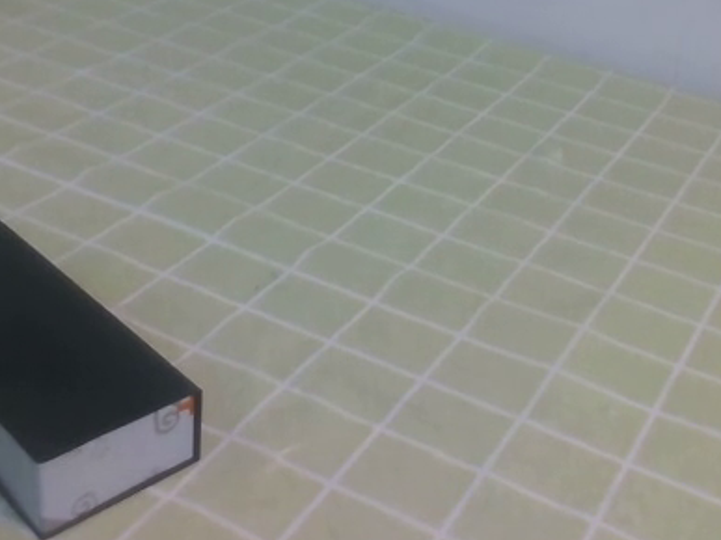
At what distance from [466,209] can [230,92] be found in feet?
0.68

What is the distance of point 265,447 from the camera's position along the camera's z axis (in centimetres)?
49.0

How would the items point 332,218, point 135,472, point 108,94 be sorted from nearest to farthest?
point 135,472
point 332,218
point 108,94

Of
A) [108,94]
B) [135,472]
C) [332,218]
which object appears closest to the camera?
[135,472]

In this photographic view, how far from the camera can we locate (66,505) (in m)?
0.43

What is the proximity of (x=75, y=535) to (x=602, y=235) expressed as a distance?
0.36 meters

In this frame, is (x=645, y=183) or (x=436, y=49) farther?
(x=436, y=49)

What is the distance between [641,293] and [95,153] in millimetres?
334

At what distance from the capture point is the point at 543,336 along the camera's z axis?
575 mm

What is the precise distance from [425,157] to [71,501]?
14.50 inches

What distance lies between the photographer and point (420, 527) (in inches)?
18.07

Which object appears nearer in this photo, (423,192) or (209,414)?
(209,414)

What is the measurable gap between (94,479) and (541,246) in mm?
310

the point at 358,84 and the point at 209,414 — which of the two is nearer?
the point at 209,414

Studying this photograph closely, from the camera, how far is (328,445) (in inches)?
19.46

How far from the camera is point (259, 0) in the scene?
0.93 m

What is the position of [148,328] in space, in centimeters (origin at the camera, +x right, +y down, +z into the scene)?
(-10.3, 2.8, 55.4)

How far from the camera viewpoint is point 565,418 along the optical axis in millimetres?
522

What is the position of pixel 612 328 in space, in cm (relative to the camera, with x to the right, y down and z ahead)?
(13.1, 3.1, 58.6)

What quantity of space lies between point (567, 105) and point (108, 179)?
0.34 m

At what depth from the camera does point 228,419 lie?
50.4 centimetres

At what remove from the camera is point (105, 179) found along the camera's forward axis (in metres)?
0.67

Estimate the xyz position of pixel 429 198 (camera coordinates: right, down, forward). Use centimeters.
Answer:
(4.2, -4.4, 68.2)
